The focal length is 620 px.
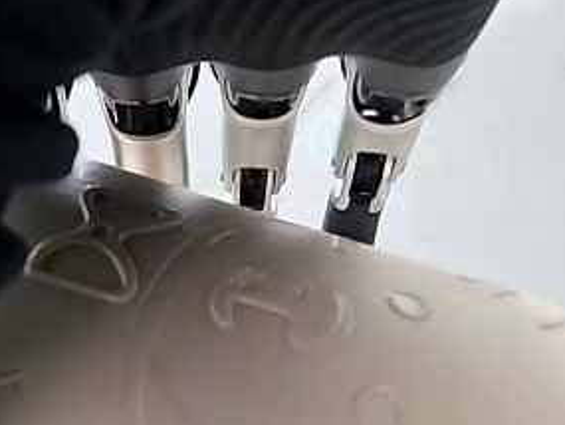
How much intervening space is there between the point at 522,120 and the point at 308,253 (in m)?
0.656

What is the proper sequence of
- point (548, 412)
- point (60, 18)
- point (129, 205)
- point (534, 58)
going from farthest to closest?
point (534, 58) > point (129, 205) > point (548, 412) > point (60, 18)

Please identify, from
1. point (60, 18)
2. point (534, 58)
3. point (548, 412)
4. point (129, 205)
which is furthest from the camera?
point (534, 58)

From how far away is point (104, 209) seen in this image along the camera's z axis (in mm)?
106

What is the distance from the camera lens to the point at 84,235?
9.7 cm

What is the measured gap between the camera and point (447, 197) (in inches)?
28.72

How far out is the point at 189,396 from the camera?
0.082 m

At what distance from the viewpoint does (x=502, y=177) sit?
0.717 metres

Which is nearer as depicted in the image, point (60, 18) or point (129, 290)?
point (60, 18)

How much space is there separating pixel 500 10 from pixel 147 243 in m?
0.667

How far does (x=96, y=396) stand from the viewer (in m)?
0.081

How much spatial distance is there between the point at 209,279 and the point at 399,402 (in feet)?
0.112

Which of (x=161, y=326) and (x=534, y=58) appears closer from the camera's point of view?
(x=161, y=326)

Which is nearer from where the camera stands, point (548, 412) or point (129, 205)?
point (548, 412)

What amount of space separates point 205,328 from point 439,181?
0.664 metres

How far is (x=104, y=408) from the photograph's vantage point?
0.080 metres

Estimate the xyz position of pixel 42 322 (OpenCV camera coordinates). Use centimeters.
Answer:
(-3.5, 1.6, 8.7)

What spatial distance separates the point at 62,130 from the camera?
64 millimetres

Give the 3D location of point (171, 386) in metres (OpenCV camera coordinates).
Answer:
(-0.015, 0.024, 0.083)

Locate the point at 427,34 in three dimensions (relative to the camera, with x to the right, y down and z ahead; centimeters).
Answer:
(1.9, -2.4, 9.8)

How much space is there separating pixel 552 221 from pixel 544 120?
0.102 metres

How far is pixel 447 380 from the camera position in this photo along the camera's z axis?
0.085m

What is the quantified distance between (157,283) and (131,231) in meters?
0.013
